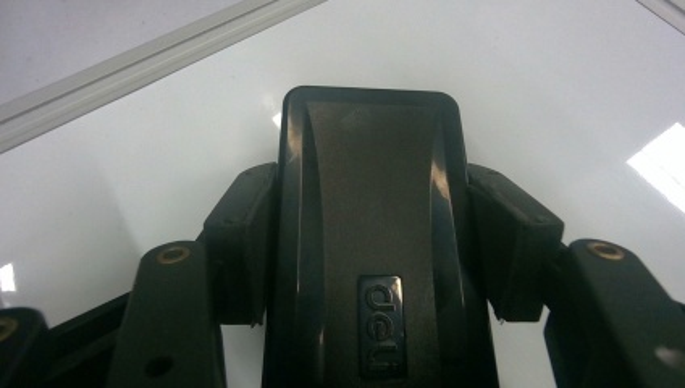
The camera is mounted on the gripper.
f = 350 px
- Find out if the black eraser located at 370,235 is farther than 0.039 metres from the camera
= Yep
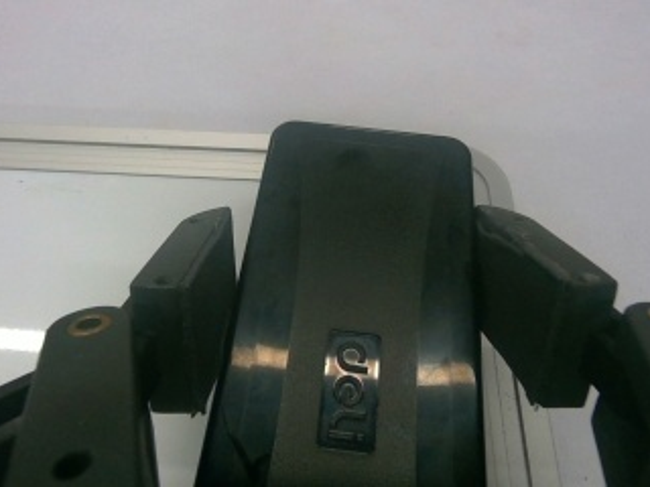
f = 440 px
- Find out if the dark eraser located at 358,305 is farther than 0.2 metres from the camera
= Nope
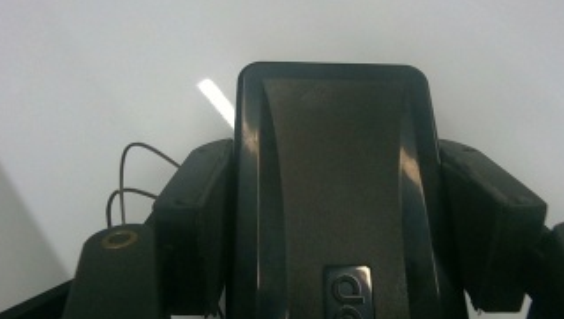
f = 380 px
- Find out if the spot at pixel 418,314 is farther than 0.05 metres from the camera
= Yep
